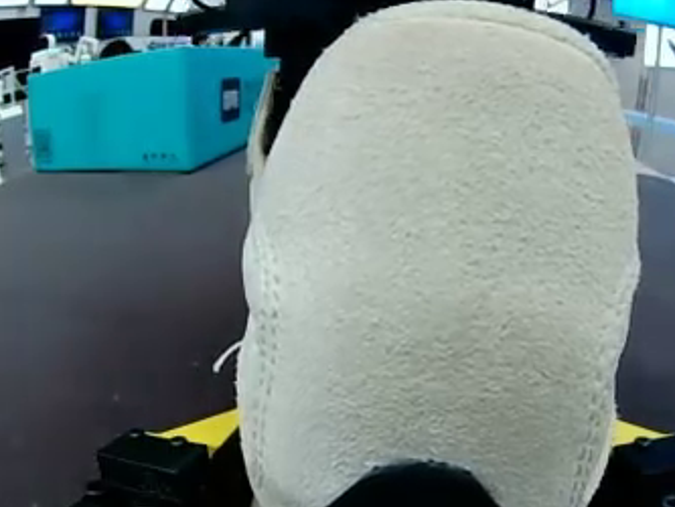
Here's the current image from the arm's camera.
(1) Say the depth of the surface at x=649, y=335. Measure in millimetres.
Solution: Depth: 176 mm.
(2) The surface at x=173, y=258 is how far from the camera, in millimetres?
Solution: The surface at x=173, y=258 sits about 264 mm away.
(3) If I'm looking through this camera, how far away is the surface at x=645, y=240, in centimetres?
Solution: 29.2 cm or so.
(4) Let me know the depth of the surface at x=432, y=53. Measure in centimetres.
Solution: It's 6.1 cm away.
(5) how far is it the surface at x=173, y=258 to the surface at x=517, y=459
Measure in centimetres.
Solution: ~24.8 cm
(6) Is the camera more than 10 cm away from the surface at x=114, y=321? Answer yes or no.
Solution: yes
